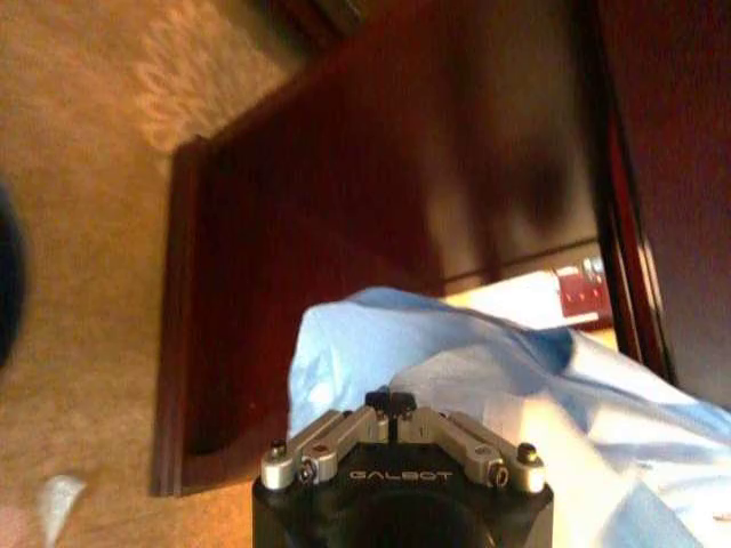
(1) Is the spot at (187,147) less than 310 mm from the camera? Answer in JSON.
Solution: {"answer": false}
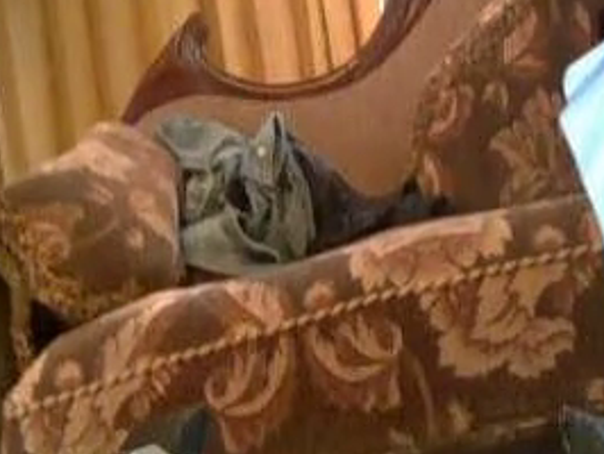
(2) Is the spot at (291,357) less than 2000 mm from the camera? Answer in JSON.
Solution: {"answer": true}
